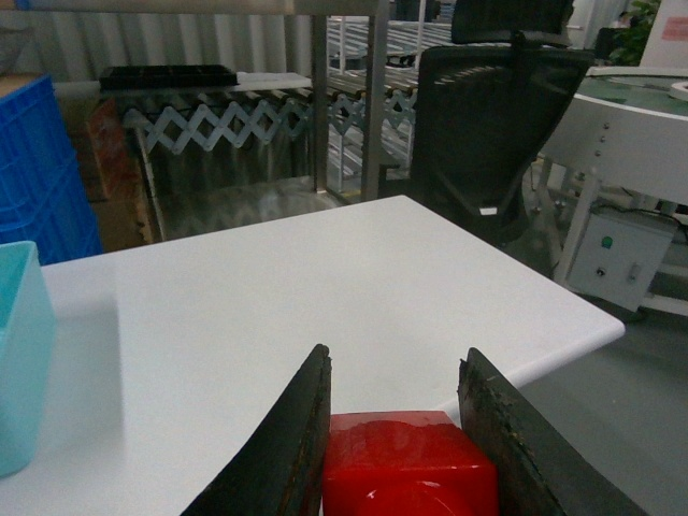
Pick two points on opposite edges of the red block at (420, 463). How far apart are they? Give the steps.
Actual size ≈ 3.1 cm
Opposite edges: (325, 463), (492, 463)
Size in pixels = 492 - 325 = 167 px
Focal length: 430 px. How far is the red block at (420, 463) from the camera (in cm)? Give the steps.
Distance = focal length · actual size / size in pixels = 430 · 3.1 / 167 = 8.0 cm
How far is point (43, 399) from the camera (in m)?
0.419
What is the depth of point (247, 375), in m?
0.459
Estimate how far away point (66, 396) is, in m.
0.424
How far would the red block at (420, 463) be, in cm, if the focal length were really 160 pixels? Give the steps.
Distance = focal length · actual size / size in pixels = 160 · 3.1 / 167 = 3.0 cm
